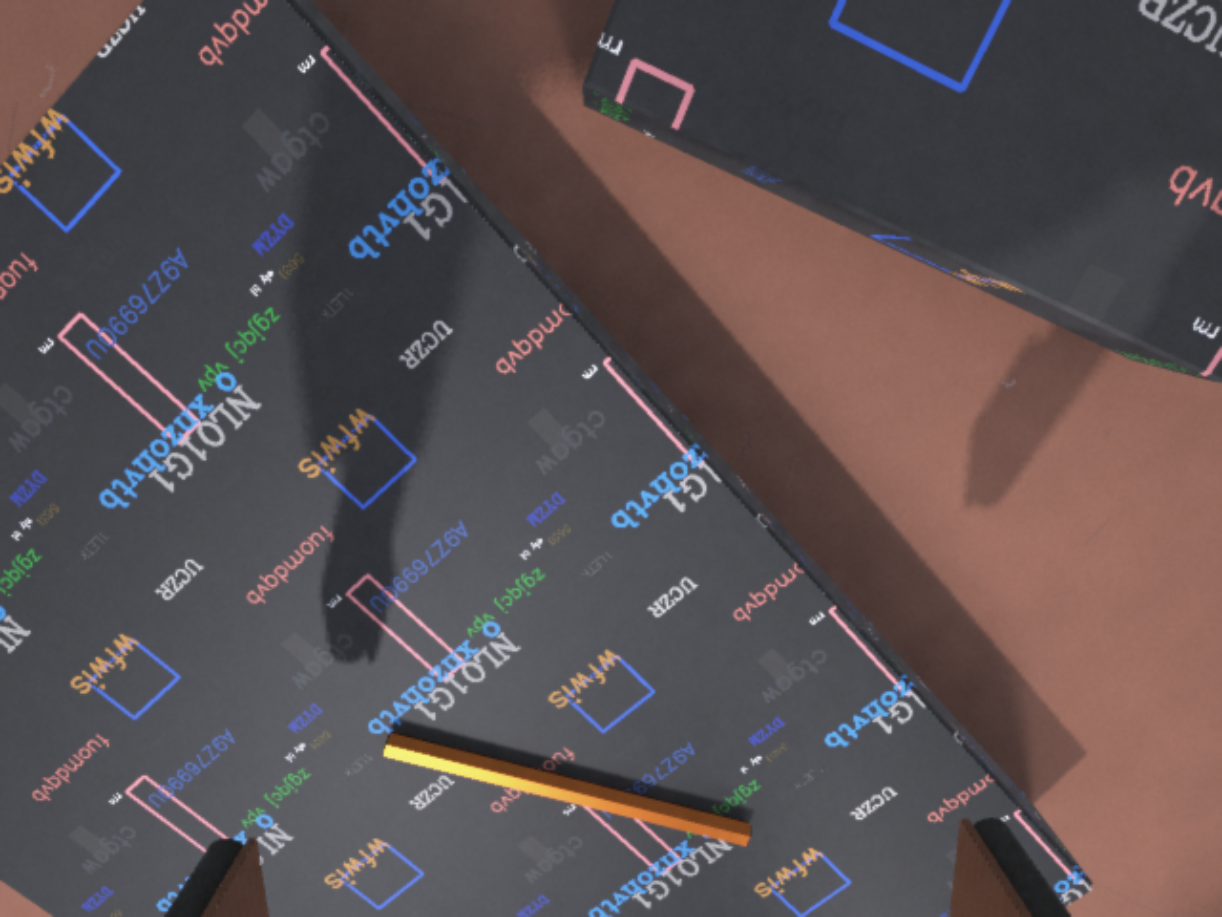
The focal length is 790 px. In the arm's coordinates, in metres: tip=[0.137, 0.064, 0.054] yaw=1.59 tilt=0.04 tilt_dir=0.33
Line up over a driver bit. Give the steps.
Driver bit: at (566, 788)
Where the gripper would land: (605, 727)
Gap right in the image ≈ -0.008 m
Gap up in the image ≈ -0.011 m
Image right, in the arm's axes = (cos(yaw), sin(yaw)) = (cos(1.59), sin(1.59)) = (-0.019, 1.000)
Image up, in the arm's axes = (-sin(yaw), cos(yaw)) = (-1.000, -0.019)
Move = gap right × image right + gap up × image up = -0.008 × (-0.019, 1.000) + (-0.011) × (-1.000, -0.019) = (0.011, -0.008) m
Goal = tip + move = (0.137, 0.064) + (0.011, -0.008) = (0.148, 0.056) m
Distance to move = √(0.011² + (-0.008)²) = 0.014 m
Already lined up (within 0.02 m)? 0.014 < 0.02, so yes
